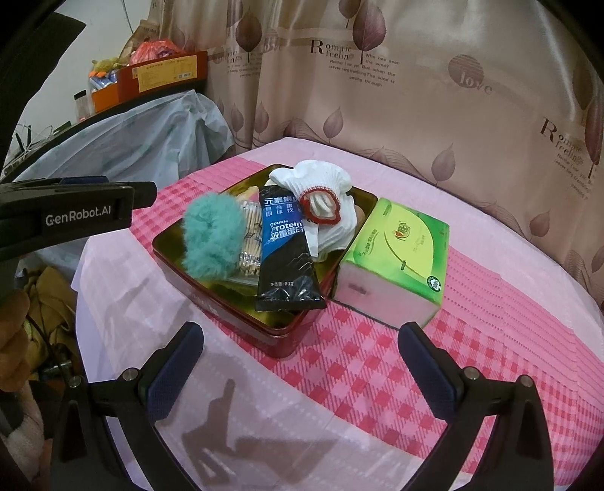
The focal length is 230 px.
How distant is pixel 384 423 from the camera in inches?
5.67

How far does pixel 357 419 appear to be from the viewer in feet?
0.48

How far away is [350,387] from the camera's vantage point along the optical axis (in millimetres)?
168

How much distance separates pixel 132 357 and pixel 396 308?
254 mm

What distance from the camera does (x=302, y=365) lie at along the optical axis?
18.3 cm

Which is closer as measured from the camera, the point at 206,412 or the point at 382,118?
the point at 206,412

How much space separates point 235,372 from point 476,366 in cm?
24.2

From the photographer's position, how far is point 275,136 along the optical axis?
1.988ft

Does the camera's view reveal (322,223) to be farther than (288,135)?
No

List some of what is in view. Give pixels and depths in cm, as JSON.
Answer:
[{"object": "teal fluffy scrunchie", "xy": [213, 236], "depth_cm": 19.6}, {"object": "green tissue pack", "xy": [400, 261], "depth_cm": 18.8}, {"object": "black-and-blue protein pouch", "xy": [285, 246], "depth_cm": 19.4}, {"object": "gold tin tray", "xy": [172, 242], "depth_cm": 23.4}, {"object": "red cuff", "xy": [321, 189], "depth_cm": 21.0}]

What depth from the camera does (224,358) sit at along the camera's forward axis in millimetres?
181

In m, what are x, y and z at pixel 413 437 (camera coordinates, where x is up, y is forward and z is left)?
(-0.151, 0.132, -0.094)

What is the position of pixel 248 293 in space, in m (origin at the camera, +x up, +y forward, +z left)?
(-0.033, 0.201, 0.046)

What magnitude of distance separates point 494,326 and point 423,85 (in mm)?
455

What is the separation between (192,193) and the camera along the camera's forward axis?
367 millimetres

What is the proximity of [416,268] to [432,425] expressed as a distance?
0.477 feet

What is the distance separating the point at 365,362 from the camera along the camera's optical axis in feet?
0.61
